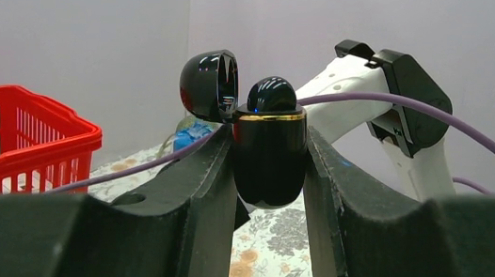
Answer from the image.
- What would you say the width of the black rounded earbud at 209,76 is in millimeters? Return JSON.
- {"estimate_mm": 18}
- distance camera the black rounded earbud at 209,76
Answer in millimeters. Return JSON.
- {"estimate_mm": 103}
